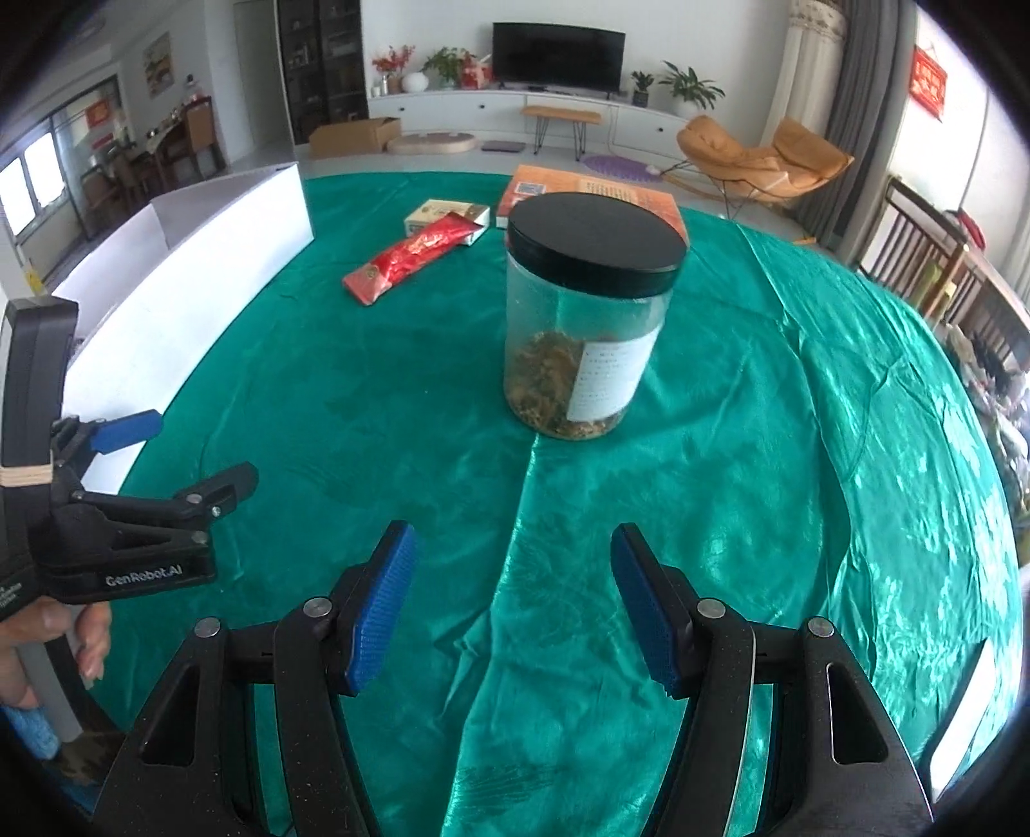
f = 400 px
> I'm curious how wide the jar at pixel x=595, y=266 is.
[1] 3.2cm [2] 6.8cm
2
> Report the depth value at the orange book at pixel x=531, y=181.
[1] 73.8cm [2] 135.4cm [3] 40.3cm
3
